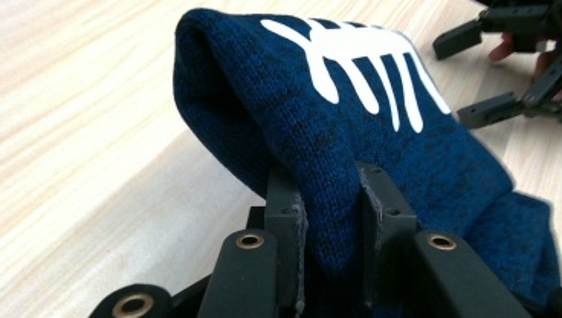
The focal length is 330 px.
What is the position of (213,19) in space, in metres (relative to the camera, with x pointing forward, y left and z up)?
(0.091, 0.018, 0.037)

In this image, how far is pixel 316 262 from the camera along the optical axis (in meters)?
0.092

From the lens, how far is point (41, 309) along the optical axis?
166 millimetres

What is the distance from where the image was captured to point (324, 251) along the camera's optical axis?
0.089 m

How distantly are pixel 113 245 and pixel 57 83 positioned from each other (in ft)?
0.434

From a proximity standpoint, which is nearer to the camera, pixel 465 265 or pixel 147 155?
pixel 465 265

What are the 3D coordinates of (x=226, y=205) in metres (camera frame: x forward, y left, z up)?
(0.207, 0.033, -0.029)

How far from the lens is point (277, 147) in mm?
93

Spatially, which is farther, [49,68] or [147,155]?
[49,68]

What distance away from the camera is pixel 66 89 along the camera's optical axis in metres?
0.240

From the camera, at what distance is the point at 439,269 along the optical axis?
60mm

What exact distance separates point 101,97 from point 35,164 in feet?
0.201

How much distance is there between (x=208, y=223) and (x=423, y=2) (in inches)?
13.12

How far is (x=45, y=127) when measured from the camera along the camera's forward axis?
221mm

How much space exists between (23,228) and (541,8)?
0.381 m

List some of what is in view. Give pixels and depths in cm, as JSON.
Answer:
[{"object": "dark blue knit sweater", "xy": [332, 115], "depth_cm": 10.0}]

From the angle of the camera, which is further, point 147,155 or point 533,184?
point 533,184

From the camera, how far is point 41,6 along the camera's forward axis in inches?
11.11
